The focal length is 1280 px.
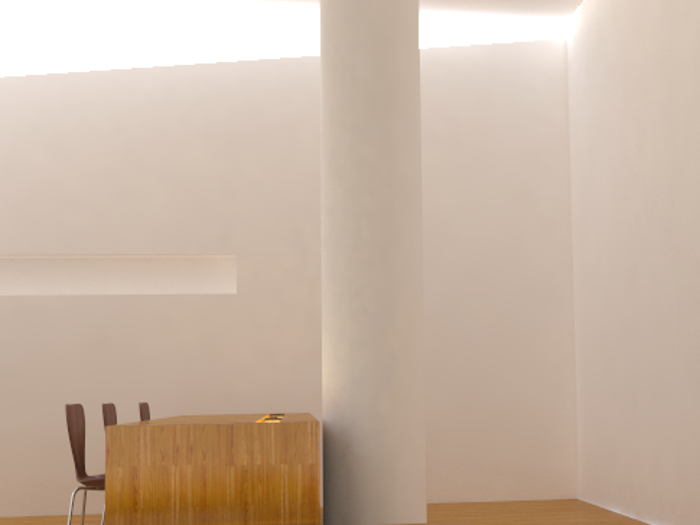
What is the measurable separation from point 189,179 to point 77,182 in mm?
708

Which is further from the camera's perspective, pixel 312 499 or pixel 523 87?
pixel 523 87

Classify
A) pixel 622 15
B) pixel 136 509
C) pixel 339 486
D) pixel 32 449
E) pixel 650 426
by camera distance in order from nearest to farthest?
pixel 136 509 < pixel 339 486 < pixel 650 426 < pixel 622 15 < pixel 32 449

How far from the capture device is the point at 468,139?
8595 mm

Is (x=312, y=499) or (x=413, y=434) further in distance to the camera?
(x=413, y=434)

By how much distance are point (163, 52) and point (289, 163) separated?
3.71 feet

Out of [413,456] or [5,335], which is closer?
[413,456]

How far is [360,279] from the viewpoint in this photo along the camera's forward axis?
523 cm

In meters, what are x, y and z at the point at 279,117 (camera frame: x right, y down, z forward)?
(-0.46, -0.96, 8.55)

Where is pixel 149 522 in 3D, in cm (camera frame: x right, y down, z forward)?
(-71, 93, 466)

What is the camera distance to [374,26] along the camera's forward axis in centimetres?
533

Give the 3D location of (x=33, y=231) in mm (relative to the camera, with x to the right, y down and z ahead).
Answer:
(-1999, -197, 8412)

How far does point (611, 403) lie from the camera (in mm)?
7487

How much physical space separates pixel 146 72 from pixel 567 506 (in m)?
3.90

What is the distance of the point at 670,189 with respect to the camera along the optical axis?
6.26 metres

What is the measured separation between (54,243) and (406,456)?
395 centimetres

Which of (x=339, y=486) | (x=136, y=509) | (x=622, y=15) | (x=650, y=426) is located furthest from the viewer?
(x=622, y=15)

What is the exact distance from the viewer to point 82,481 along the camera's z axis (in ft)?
16.9

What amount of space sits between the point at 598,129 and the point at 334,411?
131 inches

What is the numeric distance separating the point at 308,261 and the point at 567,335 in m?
1.80

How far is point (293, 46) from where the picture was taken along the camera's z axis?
28.6 ft

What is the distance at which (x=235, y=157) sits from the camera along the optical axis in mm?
8511

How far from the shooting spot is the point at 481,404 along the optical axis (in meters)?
8.41
